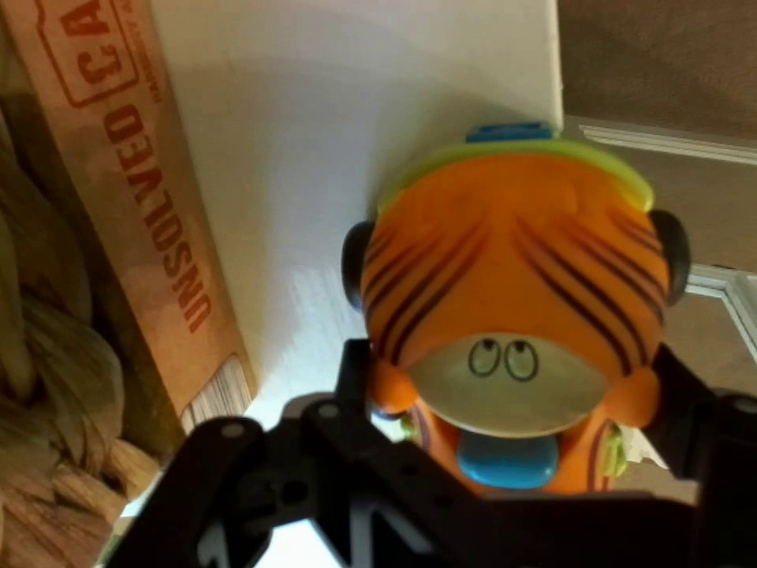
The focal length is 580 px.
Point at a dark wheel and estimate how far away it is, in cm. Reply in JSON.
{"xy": [357, 237], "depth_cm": 17.4}
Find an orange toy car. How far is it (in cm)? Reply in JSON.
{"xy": [515, 267], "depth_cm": 13.4}
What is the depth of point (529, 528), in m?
0.09
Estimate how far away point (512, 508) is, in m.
0.09
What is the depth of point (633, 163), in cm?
99.9
